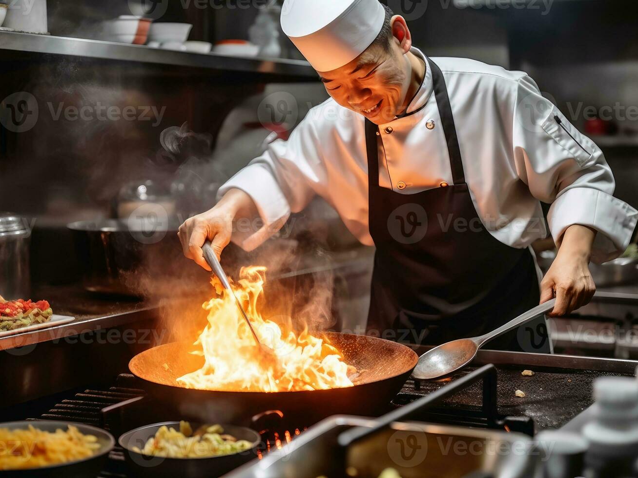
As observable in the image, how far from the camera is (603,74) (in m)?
4.47

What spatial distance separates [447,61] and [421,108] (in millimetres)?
253

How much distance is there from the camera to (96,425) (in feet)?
4.72

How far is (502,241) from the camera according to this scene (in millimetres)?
2272

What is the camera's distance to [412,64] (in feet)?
7.14

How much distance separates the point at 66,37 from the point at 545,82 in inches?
126

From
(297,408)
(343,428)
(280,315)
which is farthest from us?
(280,315)

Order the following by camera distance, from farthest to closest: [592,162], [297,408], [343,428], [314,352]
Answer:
[592,162]
[314,352]
[297,408]
[343,428]

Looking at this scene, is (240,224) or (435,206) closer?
(435,206)

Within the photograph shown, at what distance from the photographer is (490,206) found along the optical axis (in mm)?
2228

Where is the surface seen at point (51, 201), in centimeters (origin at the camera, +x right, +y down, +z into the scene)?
(-109, -15, 290)

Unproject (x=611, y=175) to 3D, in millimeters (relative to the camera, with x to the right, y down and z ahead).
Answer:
(848, -185, 2087)

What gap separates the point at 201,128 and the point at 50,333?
1.72 metres

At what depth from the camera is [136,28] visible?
107 inches

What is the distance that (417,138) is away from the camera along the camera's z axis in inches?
86.5

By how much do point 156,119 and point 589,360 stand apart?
89.8 inches

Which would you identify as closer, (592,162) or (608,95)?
(592,162)

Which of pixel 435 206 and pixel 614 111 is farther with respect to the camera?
pixel 614 111

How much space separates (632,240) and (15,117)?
3585 millimetres

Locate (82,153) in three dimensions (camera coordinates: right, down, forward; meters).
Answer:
(-1.00, -0.36, 3.00)

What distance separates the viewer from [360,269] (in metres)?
3.76

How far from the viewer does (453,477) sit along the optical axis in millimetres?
1038

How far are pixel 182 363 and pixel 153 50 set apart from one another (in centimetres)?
142
